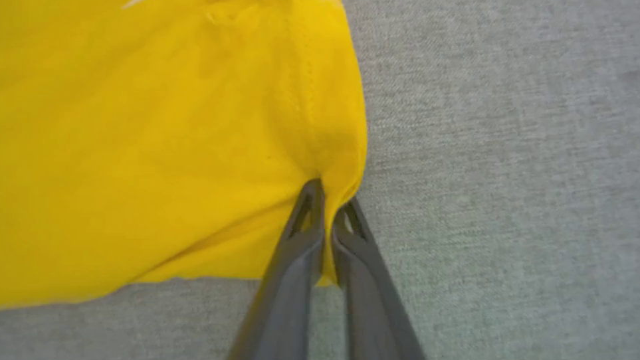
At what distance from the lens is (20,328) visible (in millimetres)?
102

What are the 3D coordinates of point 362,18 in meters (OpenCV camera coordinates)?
(0.014, -0.051, 0.102)

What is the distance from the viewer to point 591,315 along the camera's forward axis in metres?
0.100

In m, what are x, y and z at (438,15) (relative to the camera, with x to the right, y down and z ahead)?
(0.038, -0.053, 0.103)

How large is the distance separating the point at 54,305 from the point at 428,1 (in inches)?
6.05

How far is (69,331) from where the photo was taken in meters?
0.101

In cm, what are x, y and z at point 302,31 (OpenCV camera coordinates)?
(-0.5, -4.2, 9.1)

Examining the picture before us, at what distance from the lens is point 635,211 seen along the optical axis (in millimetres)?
100

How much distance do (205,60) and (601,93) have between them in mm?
125

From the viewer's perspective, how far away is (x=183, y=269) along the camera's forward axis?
3.88 inches

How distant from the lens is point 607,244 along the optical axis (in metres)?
0.100

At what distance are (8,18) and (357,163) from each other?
12.4 centimetres

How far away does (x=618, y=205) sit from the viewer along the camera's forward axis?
0.100 m

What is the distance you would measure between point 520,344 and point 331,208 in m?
0.071

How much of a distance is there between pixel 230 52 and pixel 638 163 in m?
0.131

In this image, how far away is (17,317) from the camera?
10.2cm

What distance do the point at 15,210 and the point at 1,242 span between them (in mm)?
11

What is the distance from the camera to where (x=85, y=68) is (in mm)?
97
